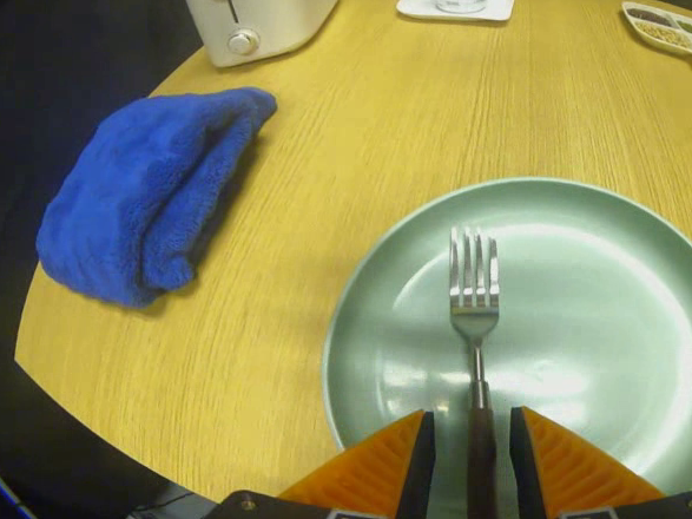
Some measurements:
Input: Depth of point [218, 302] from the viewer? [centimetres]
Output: 22.0 centimetres
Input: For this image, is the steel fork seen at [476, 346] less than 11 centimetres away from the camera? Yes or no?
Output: no
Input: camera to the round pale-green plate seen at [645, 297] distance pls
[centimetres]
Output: 14.7 centimetres
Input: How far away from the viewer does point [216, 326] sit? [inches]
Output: 8.4 inches
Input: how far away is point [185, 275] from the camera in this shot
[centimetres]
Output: 21.0 centimetres
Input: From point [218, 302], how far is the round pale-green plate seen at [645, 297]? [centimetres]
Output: 23.9 centimetres
